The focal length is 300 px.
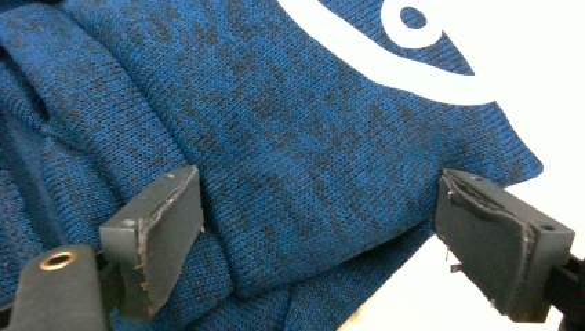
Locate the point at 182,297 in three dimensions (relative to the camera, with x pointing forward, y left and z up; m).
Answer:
(0.085, 0.031, -0.037)

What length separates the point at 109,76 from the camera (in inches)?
4.38

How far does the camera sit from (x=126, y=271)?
0.06 meters

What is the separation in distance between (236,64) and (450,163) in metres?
0.09

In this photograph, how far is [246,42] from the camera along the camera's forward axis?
0.12 metres

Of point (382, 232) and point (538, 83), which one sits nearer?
point (382, 232)

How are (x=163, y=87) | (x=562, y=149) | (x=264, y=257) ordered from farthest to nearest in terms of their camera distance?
(x=562, y=149), (x=163, y=87), (x=264, y=257)

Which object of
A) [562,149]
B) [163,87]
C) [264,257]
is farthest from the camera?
[562,149]

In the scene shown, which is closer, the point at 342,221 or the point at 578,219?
the point at 342,221

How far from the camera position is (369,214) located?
93mm

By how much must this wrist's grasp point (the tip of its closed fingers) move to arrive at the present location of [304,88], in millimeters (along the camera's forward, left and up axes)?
(6, 4, 39)

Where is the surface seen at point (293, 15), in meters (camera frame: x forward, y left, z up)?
(0.127, -0.001, 0.064)

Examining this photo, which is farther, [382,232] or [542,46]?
[542,46]

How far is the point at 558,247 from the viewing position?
0.206ft

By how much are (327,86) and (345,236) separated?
0.05 metres

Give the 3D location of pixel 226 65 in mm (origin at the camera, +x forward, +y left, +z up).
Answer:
(115, 25, 39)

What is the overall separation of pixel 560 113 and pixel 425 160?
10.9cm

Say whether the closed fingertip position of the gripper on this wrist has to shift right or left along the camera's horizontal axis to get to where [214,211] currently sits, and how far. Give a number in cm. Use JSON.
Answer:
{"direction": "left", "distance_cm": 3.2}

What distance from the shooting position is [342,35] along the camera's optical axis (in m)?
0.13

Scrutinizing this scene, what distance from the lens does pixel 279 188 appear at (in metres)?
0.10

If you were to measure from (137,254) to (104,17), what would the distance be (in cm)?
10.0

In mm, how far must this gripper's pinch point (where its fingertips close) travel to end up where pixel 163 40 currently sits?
81

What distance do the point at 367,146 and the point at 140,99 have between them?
79mm

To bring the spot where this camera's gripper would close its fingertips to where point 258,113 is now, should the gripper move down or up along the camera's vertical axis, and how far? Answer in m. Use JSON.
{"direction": "up", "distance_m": 0.028}

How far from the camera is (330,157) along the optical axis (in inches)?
3.73

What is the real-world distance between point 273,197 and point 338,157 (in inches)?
0.95

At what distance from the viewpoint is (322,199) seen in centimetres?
9.6
